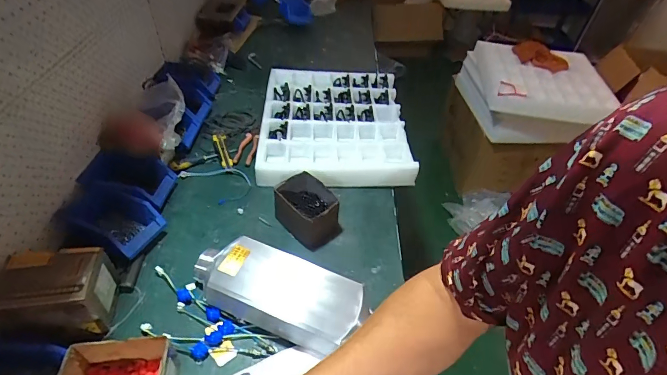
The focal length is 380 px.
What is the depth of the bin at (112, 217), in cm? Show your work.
Edges: (70, 200), (155, 238)
Real span across the line of sight ≈ 20.1 cm
Span in pixels = √((155 - 70)² + (238 - 200)²) = 93 px
Depth = focal length · real span / span in pixels = 380 · 20.1 / 93 = 82.1 cm
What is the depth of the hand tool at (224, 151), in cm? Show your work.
Edges: (218, 134), (227, 168)
Real span across the line of sight ≈ 10.1 cm
Span in pixels = √((227 - 218)² + (168 - 134)²) = 35 px
Depth = focal length · real span / span in pixels = 380 · 10.1 / 35 = 109.7 cm
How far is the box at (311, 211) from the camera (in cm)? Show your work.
Edges: (279, 183), (334, 238)
Real span across the line of sight ≈ 18.3 cm
Span in pixels = √((334 - 279)² + (238 - 183)²) = 78 px
Depth = focal length · real span / span in pixels = 380 · 18.3 / 78 = 89.2 cm
